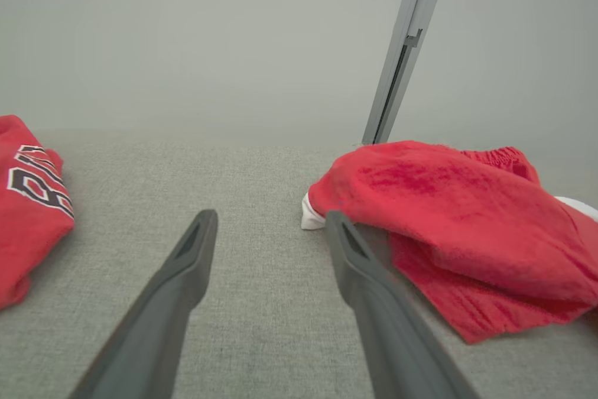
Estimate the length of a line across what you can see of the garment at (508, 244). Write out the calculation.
Real size ≈ 10.6 cm
Endpoints: (452, 327), (546, 191)
Size in the image = √((546 − 452)² + (327 − 191)²) = 165 px
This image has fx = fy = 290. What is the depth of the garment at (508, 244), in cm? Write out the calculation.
Depth = focal length × real size / size in the image = 290 × 10.6 / 165 = 18.6 cm
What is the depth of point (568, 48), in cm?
58.2
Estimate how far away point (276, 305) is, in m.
0.181
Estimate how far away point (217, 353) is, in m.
0.156
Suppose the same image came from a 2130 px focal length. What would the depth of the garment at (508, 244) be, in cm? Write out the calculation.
Depth = focal length × real size / size in the image = 2130 × 10.6 / 165 = 136.8 cm
